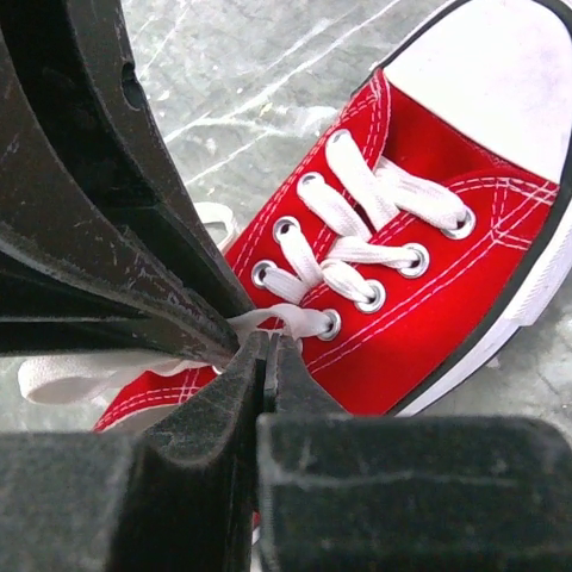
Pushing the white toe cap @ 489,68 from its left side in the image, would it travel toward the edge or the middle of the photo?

the edge

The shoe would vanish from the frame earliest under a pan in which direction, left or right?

left

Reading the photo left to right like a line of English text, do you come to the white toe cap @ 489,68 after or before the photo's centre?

after

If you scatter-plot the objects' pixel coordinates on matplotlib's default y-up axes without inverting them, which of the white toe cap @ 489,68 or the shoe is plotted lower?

the white toe cap

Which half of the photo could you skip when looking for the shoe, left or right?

left

